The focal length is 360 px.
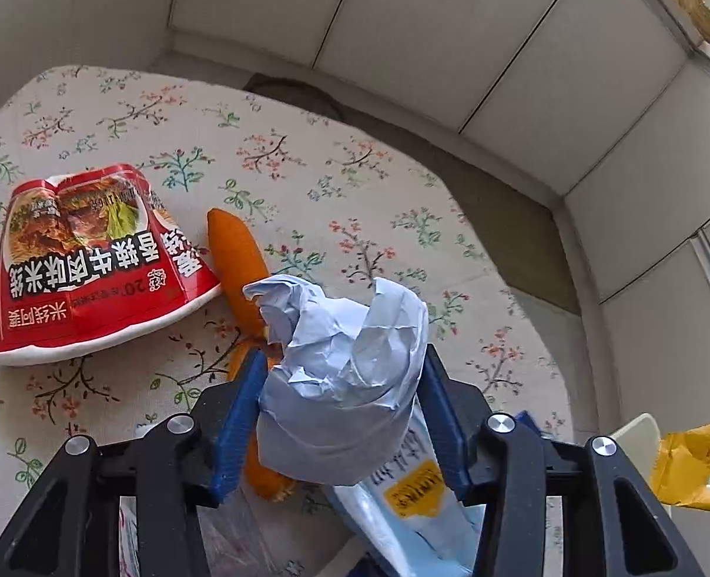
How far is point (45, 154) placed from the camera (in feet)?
0.596

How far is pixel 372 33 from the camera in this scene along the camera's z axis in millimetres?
644

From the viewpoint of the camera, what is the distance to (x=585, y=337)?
0.781 m

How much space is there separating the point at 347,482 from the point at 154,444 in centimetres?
7.0

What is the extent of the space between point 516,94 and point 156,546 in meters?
0.938

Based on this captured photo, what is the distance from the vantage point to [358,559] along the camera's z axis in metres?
0.130

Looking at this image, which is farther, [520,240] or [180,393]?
[520,240]

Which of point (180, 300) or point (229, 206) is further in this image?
point (229, 206)

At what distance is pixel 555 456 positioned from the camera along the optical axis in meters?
0.069

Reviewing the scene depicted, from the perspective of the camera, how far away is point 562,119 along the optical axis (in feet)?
2.415

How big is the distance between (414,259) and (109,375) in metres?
0.225

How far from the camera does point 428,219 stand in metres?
0.313

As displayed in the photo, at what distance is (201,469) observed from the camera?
6.5 cm

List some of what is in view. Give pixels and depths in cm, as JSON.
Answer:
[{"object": "red packet", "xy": [103, 259], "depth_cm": 13.3}, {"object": "flowered cream desk", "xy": [50, 412], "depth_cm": 12.7}, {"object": "orange carrot", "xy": [238, 259], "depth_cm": 18.3}]

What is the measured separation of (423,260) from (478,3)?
2.151 feet

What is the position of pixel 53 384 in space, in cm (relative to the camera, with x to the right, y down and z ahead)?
(-15.6, 5.4, 13.5)

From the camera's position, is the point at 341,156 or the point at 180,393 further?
the point at 341,156

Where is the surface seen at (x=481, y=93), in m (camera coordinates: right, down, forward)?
(0.304, -0.456, 0.729)
